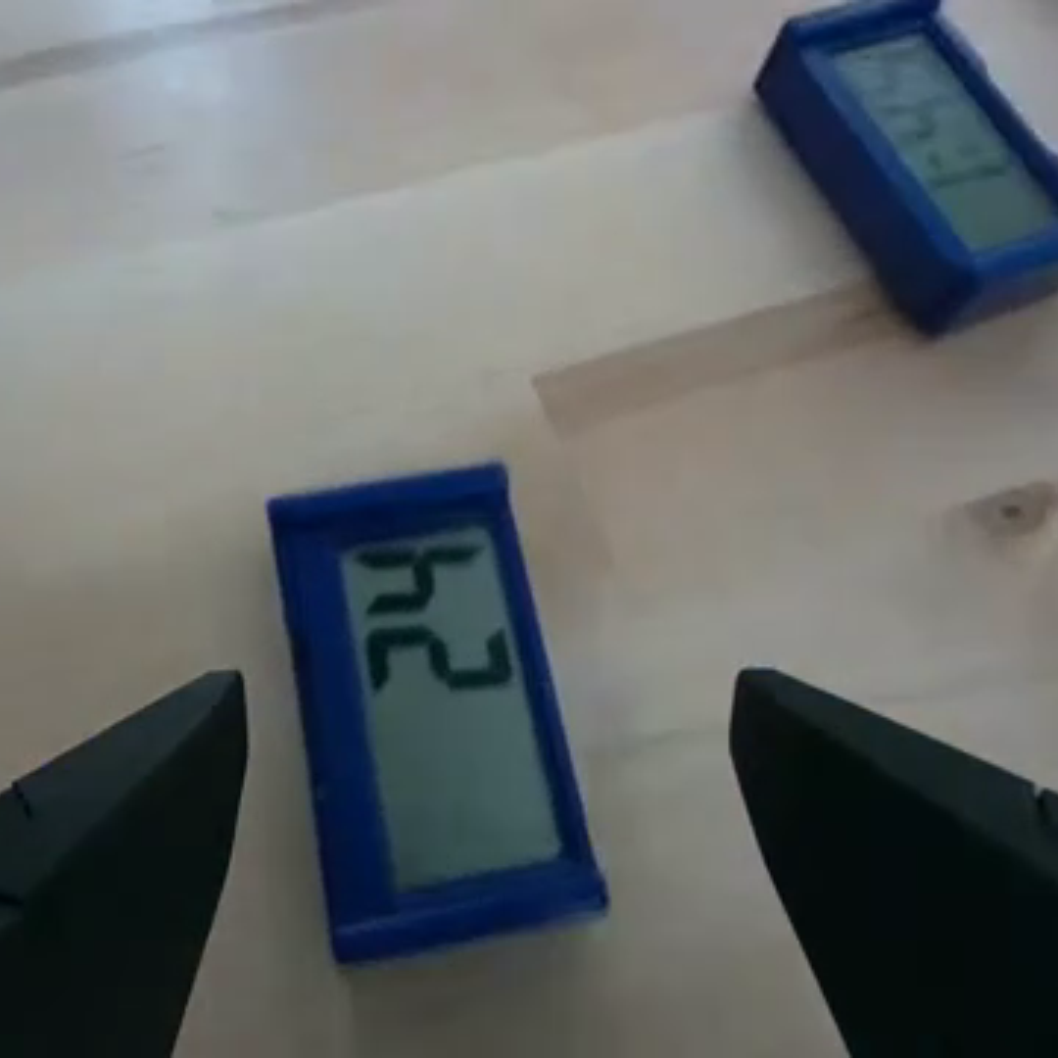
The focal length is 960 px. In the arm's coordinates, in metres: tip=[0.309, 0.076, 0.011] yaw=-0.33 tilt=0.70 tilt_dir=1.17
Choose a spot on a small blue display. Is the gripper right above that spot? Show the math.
Small blue display: at (971, 216)
Spot straight below the gripper: (480, 725)
Gap right in the image ≈ 0.085 m
Gap up in the image ≈ 0.084 m
Image right, in the arm's axes = (cos(yaw), sin(yaw)) = (cos(-0.33), sin(-0.33)) = (0.946, -0.324)
Image up, in the arm's axes = (-sin(yaw), cos(yaw)) = (0.324, 0.946)
Move = gap right × image right + gap up × image up = 0.085 × (0.946, -0.324) + 0.084 × (0.324, 0.946) = (0.108, 0.052) m
New position = tip + move = (0.309, 0.076) + (0.108, 0.052) = (0.417, 0.128) m
Distance to move = √(0.108² + 0.052²) = 0.120 m
Lined up (within 0.02 m)? 0.120 ≥ 0.02, so no
